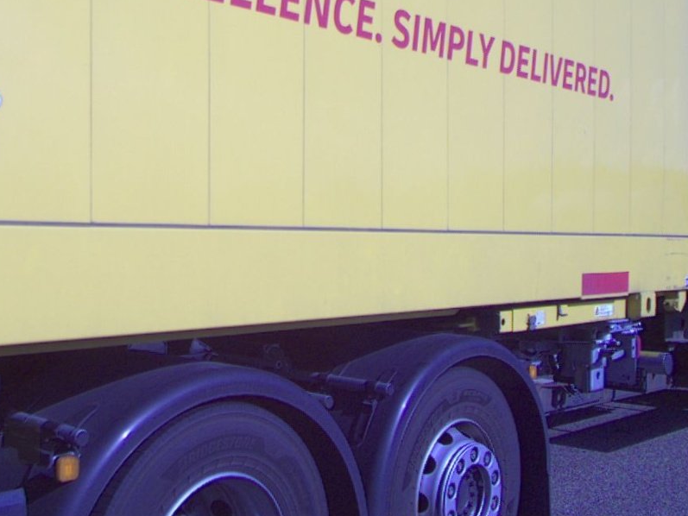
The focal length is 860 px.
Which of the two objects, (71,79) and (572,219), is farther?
(572,219)

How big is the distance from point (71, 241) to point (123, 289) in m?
0.19

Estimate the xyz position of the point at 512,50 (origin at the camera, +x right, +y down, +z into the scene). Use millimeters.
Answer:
(681, -833, 3711)

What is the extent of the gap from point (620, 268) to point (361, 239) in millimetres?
1972

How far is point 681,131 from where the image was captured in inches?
197

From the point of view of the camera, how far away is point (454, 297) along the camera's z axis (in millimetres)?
3392

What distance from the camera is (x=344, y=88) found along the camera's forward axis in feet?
9.47

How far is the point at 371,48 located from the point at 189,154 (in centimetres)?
89

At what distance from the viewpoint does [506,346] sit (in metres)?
5.08

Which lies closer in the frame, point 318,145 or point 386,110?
point 318,145

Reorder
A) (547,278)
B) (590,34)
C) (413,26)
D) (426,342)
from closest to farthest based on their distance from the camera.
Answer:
1. (413,26)
2. (547,278)
3. (590,34)
4. (426,342)

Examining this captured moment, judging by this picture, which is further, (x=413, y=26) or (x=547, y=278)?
(x=547, y=278)

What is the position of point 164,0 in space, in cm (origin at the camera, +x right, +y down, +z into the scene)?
(-50, -69, 233)

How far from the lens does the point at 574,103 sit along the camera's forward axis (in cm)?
411

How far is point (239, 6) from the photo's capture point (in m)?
2.52

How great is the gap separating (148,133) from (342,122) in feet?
2.66

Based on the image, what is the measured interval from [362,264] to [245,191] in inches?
22.9

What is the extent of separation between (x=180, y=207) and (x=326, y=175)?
620mm

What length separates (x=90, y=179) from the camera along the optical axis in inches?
85.3

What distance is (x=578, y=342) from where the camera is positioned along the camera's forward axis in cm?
498

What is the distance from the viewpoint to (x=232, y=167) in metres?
2.53

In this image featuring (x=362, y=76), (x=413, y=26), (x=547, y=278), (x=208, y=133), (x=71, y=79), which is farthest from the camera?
(x=547, y=278)

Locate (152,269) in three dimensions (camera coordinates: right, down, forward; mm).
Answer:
(-525, 30, 2293)
